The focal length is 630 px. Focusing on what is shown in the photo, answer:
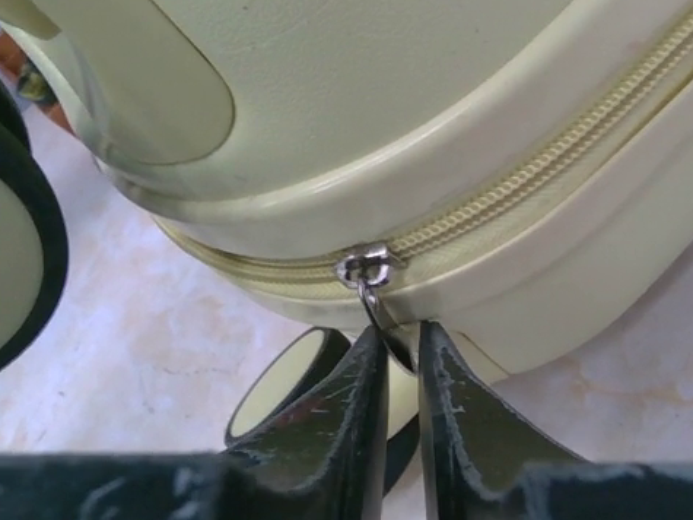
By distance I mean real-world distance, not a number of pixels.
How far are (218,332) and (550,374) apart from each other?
0.597 feet

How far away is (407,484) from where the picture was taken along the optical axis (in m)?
0.24

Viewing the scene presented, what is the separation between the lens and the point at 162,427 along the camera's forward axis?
1.076 feet

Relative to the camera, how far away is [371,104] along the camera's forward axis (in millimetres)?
116

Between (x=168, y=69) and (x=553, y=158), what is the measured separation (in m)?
0.08

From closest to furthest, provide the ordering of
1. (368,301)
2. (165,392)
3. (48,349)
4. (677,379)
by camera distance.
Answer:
(368,301) → (677,379) → (165,392) → (48,349)

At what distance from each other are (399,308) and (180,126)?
0.204 feet

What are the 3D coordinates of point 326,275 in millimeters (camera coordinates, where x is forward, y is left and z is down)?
(149, 4, 4)

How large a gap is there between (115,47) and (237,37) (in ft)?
0.07

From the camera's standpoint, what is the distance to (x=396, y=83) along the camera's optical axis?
113mm

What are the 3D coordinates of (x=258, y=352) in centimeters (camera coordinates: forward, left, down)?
(31.6, 4.1, 4.5)

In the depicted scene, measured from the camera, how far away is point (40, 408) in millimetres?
396

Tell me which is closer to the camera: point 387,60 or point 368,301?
point 387,60

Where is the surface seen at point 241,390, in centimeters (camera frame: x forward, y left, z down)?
(31.0, 4.9, 6.2)

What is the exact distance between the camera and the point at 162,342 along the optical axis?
36.1 centimetres

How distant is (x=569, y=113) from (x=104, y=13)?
8.7cm

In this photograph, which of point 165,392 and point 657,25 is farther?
point 165,392

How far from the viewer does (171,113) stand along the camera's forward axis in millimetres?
121

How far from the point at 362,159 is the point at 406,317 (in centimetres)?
4.4

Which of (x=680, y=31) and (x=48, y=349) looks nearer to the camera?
(x=680, y=31)

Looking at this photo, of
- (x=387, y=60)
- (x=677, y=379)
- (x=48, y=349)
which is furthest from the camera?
(x=48, y=349)

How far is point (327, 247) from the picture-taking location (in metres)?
0.14

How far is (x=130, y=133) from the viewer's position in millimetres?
128
